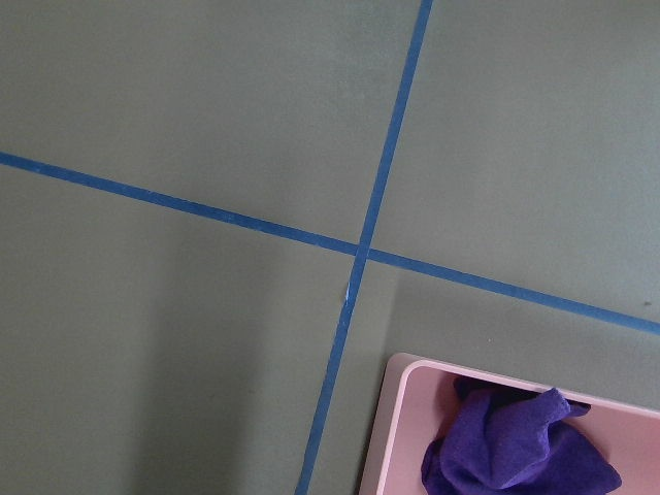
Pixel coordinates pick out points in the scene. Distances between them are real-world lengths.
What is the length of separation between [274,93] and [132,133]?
0.129 metres

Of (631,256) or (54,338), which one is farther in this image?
(631,256)

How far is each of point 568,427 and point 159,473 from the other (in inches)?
13.41

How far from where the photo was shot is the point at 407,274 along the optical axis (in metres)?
0.416

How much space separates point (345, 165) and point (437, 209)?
90mm

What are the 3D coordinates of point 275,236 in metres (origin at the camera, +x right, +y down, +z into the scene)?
(-0.048, -0.008, 0.414)

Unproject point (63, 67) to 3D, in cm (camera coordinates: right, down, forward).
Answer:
(-23.4, -15.6, 41.6)

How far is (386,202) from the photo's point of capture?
1.378 ft

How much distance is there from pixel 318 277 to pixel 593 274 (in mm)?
245

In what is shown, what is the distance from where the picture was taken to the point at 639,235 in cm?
42.9

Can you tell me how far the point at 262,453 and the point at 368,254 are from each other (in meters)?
0.191

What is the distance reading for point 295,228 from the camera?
415 mm

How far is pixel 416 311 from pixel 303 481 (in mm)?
171

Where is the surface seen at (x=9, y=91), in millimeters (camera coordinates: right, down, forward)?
(-279, -135, 412)

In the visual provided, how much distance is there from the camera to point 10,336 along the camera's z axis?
398 millimetres

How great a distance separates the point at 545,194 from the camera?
0.428 metres

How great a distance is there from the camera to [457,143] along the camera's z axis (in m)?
0.427

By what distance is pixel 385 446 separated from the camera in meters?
0.314

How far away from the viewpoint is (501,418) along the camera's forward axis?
0.334 metres
